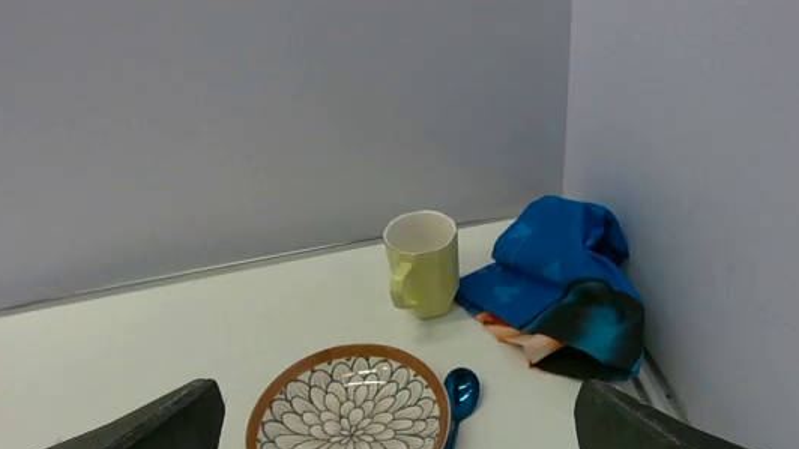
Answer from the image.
The crumpled blue placemat located at x=562, y=281 should sit in the middle of the final image. Trimming is not allowed, only adding canvas: which side, right or left?
Answer: right
If the crumpled blue placemat located at x=562, y=281 were shoved to the right across the picture, would it head toward the middle or the edge?
Answer: the edge
